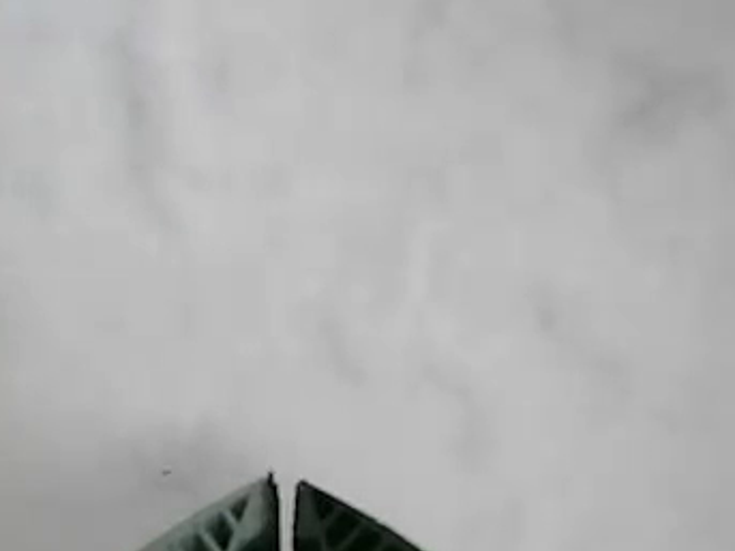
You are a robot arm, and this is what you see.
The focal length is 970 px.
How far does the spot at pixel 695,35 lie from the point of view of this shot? 15.2cm
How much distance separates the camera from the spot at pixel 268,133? 15.7cm
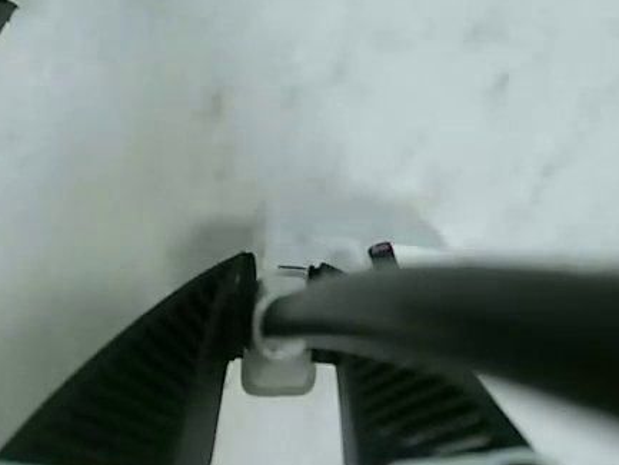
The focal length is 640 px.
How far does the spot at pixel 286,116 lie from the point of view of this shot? 20.2cm
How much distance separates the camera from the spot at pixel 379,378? 10.1cm
